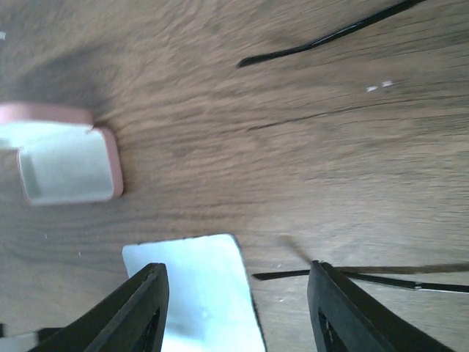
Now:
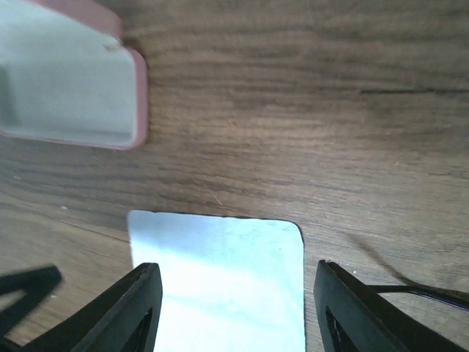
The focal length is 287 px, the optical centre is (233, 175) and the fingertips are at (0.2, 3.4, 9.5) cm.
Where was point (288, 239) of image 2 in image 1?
[229, 248]
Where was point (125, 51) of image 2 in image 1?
[97, 132]
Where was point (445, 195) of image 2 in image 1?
[319, 193]
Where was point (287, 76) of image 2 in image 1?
[201, 128]
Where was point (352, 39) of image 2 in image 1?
[233, 96]
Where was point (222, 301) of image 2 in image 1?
[196, 309]
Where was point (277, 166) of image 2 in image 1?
[209, 193]
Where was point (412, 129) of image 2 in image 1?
[284, 149]
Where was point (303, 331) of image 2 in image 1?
[257, 323]
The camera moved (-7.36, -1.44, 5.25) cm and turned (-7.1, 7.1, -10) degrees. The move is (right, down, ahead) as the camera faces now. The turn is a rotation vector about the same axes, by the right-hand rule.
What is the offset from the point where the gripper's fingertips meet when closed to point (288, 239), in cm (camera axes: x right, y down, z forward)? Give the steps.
Match in image 1: (229, 248)
Lens distortion: small
Corrected for the turn = (229, 248) rotated by (7.1, -7.1, 10) degrees = (184, 207)
Parallax in x = 184 - 288 = -104 px
Pixels from centre = 184 - 233 = -49 px
Depth = (focal length × move right - pixels from centre × move ahead) / parallax = (287 × (-7.36) - (-49) × 5.25) / (-104) = (-2112.32 - (-257.25)) / (-104) = -1855.07 / (-104) = 17.8 cm
Right of the camera = (x - centre x) × depth / focal length = (288 - 233) × 17.8 / 287 = 3.4 cm
Down from the camera = (y - centre y) × depth / focal length = (239 - 175) × 17.8 / 287 = 4.0 cm
Offset = (right, down, depth) - fingertips = (3.4, 4.0, 17.8) - (0.2, 3.4, 9.5) = (3.2, 0.6, 8.3) cm
If I closed now, would that point be between the fingertips? no
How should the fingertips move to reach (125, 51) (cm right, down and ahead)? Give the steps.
Match in image 1: (97, 132)
Lens distortion: small
Corrected for the turn = (97, 132) rotated by (7.1, -7.1, 10) degrees = (59, 61)
Parallax in x = 59 - 125 = -66 px
Pixels from centre = 59 - 233 = -174 px
Depth = (focal length × move right - pixels from centre × move ahead) / parallax = (287 × (-7.36) - (-174) × 5.25) / (-66) = (-2112.32 - (-913.5)) / (-66) = -1198.82 / (-66) = 18.2 cm
Right of the camera = (x - centre x) × depth / focal length = (125 - 233) × 18.2 / 287 = -6.8 cm
Down from the camera = (y - centre y) × depth / focal length = (51 - 175) × 18.2 / 287 = -7.9 cm
Offset = (right, down, depth) - fingertips = (-6.8, -7.9, 18.2) - (0.2, 3.4, 9.5) = (-7.0, -11.3, 8.7) cm
If I closed now, would that point be between the fingertips? no
